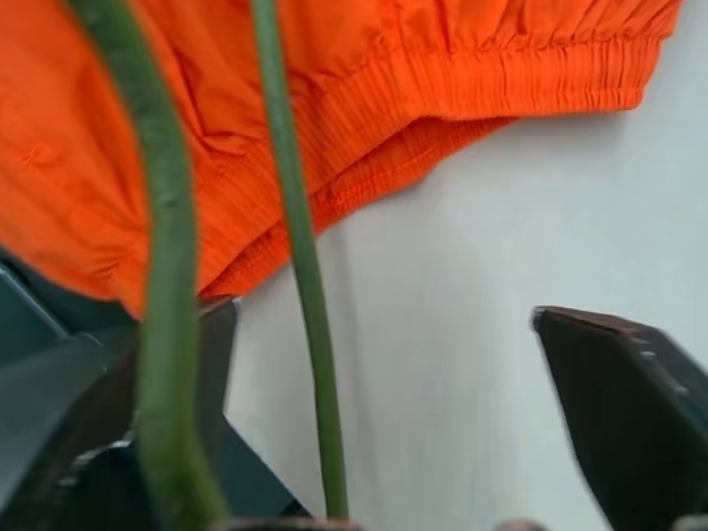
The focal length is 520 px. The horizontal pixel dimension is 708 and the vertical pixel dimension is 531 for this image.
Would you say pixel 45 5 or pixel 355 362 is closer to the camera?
pixel 45 5

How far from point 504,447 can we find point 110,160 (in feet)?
0.562

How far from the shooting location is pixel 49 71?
0.137 meters

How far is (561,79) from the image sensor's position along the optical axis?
0.517ft

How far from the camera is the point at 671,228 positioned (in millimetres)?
185

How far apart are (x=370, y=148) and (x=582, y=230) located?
3.32 inches

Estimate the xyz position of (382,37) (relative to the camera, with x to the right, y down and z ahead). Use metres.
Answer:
(0.008, -0.063, 0.144)

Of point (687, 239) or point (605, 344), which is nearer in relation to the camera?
point (605, 344)

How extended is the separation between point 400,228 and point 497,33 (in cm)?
6.7

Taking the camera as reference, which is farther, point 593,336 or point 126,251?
point 126,251

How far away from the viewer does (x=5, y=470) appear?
11.00 inches

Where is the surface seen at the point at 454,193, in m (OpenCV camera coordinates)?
(0.034, -0.024, 0.177)

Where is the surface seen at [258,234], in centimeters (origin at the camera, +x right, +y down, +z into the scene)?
(-2.8, -0.9, 15.4)

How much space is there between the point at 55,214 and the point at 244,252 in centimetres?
5.3

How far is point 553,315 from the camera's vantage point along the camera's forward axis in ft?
0.318

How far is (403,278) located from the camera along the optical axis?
0.183 metres

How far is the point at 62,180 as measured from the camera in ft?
0.461

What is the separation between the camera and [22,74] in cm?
13.7

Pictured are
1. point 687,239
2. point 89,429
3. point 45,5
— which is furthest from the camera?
point 687,239

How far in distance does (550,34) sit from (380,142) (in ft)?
0.194

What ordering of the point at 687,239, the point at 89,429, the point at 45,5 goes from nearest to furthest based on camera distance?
1. the point at 89,429
2. the point at 45,5
3. the point at 687,239

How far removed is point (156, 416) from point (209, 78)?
0.104m

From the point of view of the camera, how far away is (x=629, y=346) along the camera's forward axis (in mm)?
73
